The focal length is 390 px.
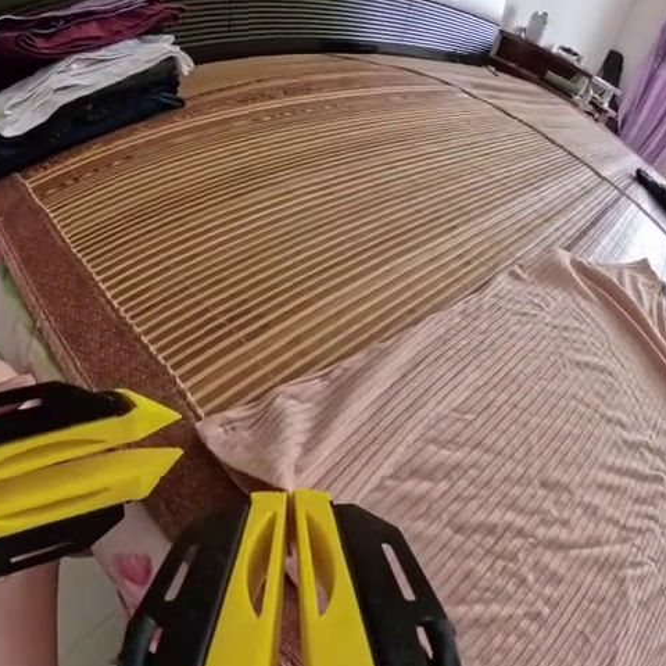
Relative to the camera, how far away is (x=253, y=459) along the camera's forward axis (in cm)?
22.8

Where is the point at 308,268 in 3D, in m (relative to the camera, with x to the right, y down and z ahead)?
(-0.021, -0.059, 0.357)

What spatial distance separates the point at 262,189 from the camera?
1.414 feet

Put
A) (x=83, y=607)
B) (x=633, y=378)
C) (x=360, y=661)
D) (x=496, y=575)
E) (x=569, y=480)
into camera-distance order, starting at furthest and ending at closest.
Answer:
(x=83, y=607), (x=633, y=378), (x=569, y=480), (x=496, y=575), (x=360, y=661)

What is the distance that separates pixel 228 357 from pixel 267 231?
15.9cm

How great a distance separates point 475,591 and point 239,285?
0.956 ft

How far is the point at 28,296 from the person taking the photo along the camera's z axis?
0.919ft

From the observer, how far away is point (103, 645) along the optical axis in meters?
0.485

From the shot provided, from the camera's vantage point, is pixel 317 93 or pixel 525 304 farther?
pixel 317 93

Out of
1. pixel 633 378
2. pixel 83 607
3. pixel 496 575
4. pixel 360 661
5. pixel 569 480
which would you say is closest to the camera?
pixel 360 661

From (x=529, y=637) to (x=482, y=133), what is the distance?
0.816 m

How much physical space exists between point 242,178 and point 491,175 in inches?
15.46

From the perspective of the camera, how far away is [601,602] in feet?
0.674

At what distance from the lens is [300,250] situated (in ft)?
1.221

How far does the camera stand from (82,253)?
323 millimetres

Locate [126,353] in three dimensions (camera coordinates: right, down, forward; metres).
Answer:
(-0.149, 0.008, 0.263)

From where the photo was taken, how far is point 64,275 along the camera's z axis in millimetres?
300

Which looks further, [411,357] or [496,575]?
[411,357]

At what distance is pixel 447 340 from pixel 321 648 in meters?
0.300

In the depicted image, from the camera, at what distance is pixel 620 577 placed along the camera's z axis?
22.0 centimetres

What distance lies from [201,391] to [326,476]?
0.337 feet

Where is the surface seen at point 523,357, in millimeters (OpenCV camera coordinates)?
(177, 15, 344)

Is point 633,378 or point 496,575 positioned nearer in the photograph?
point 496,575
